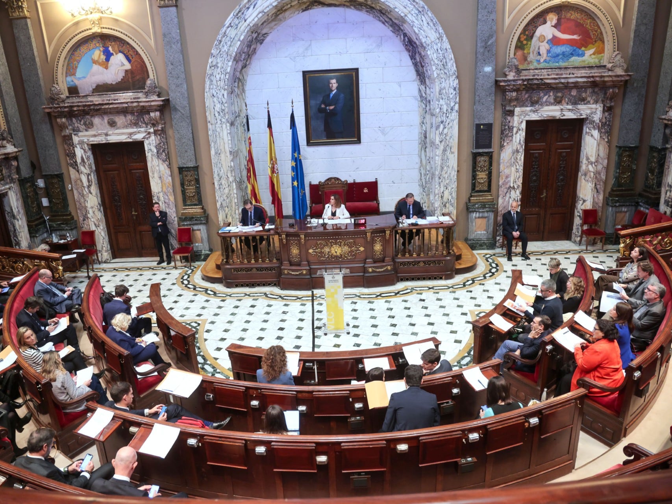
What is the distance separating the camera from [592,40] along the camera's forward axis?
33.6 feet

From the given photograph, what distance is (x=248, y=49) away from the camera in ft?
36.3

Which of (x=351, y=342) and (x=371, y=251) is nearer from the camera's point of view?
(x=351, y=342)

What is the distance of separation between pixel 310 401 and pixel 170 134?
25.7ft

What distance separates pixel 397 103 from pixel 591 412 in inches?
344

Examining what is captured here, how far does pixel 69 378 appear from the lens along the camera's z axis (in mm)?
4968

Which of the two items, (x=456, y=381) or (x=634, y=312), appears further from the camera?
(x=634, y=312)

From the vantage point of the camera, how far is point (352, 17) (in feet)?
37.8

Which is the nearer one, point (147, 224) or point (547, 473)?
point (547, 473)

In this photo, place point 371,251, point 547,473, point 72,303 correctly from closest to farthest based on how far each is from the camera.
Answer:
point 547,473 < point 72,303 < point 371,251

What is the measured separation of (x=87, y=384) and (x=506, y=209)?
8.90m

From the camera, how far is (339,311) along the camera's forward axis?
7610 millimetres

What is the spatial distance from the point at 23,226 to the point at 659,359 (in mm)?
11367

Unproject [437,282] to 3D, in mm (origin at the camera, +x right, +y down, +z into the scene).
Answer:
(1892, 572, 9606)

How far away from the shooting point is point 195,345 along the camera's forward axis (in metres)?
7.12

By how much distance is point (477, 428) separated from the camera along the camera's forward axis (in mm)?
3912

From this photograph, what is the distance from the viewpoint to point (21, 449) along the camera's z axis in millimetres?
5142

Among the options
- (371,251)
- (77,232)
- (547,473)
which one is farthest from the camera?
(77,232)

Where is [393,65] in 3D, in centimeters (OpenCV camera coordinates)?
(133, -433, 1184)

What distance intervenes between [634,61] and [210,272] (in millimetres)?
9309

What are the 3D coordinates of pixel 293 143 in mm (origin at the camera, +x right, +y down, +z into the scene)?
(-929, -2392, 11173)

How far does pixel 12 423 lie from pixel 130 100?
7262 mm

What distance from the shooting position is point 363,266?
31.3 ft
